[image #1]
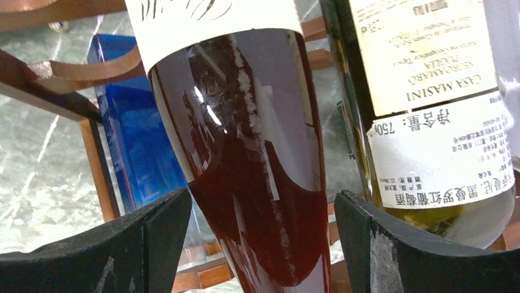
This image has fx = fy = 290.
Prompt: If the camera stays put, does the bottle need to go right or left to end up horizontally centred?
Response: Left.

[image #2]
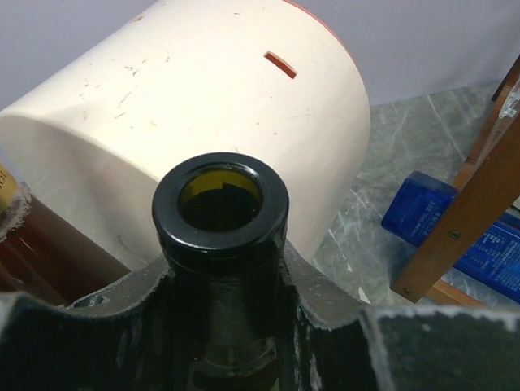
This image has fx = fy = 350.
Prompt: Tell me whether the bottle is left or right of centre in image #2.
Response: Left.

